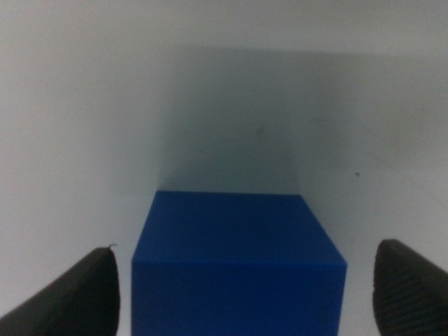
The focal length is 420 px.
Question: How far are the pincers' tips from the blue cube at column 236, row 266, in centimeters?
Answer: about 1.5 centimeters

